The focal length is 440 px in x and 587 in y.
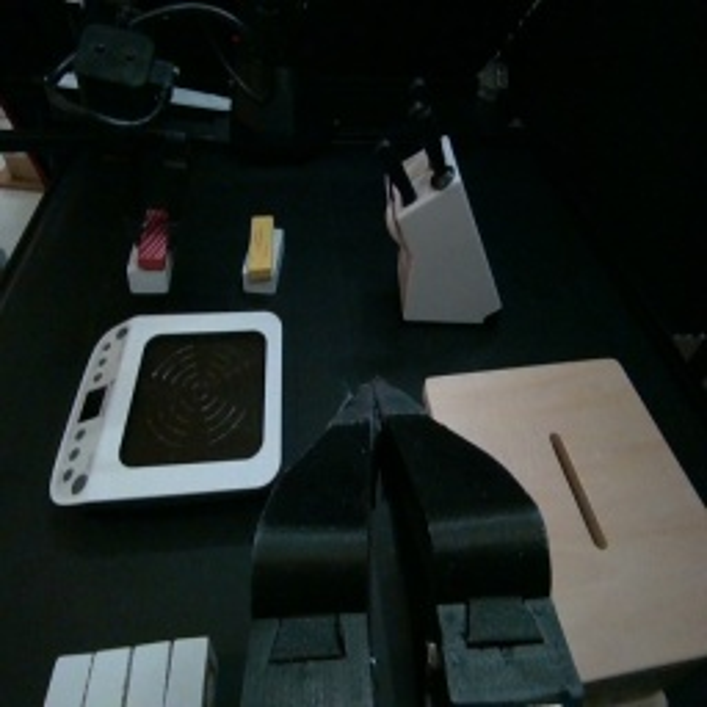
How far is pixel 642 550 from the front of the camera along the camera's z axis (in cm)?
24.0

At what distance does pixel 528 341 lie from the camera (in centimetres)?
44.7

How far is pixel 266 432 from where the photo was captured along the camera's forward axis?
1.124ft

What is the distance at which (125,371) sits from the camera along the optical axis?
1.205ft

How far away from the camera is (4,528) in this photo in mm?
311

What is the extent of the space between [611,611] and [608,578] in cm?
1.4

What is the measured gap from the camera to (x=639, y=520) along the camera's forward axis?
0.25 meters

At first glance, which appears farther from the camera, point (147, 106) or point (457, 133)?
point (457, 133)

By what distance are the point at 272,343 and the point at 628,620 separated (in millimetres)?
301

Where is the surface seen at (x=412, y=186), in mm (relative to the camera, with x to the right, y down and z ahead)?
(53, -116, 406)

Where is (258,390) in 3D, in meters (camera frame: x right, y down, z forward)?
(-0.082, 0.025, 0.367)

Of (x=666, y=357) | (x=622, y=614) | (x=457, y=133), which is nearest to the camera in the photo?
(x=622, y=614)

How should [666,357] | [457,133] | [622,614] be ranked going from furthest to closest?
1. [457,133]
2. [666,357]
3. [622,614]

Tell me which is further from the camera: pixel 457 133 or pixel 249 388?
pixel 457 133

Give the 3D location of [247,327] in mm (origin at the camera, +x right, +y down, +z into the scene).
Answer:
(-102, -17, 409)

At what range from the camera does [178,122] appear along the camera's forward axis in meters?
0.37

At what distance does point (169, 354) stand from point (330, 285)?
0.17 meters

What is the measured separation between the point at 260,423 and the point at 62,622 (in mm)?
161

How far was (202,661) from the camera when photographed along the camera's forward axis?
0.24 meters

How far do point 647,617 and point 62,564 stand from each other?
0.36 m

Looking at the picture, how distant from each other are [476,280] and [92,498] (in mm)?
353

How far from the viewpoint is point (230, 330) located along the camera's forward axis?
406mm
